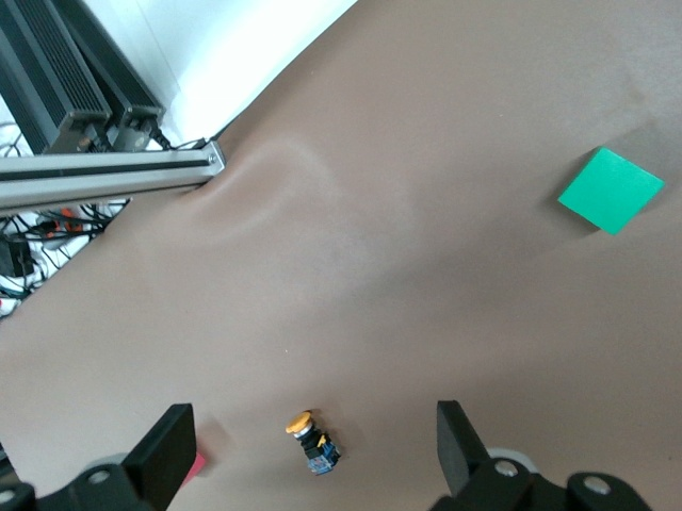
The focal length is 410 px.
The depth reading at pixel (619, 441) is 0.39 metres.
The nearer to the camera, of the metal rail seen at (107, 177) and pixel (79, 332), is the metal rail seen at (107, 177).
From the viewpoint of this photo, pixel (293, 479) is 0.62 metres away.
